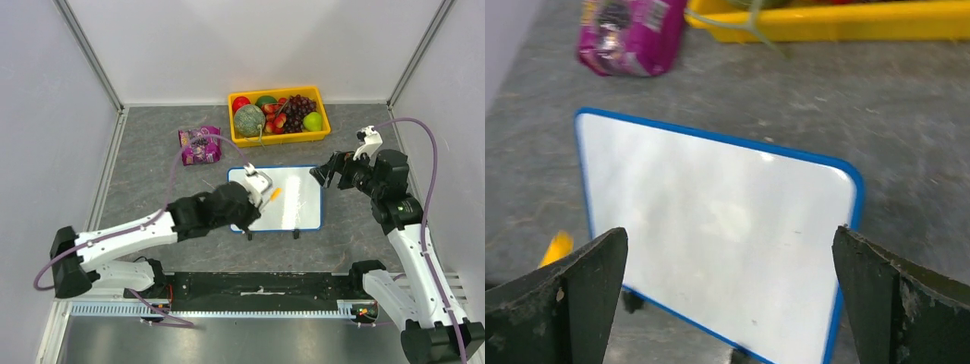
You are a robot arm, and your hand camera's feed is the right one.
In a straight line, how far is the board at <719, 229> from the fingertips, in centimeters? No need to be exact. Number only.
17
